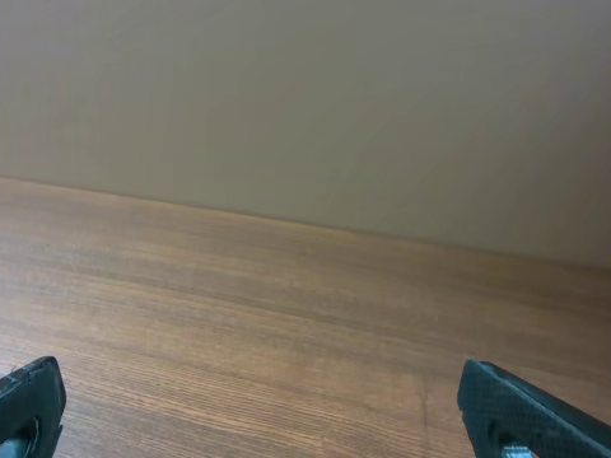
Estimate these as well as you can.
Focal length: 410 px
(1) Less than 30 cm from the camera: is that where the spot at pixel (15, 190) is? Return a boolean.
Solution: false
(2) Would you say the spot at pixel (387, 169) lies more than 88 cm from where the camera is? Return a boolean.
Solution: false
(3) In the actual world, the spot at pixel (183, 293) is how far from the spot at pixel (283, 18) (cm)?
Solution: 35.4 cm
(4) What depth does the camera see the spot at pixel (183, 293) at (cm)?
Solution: 43.5 cm
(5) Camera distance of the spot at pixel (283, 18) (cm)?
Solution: 50.9 cm
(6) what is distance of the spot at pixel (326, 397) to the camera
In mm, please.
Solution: 334 mm
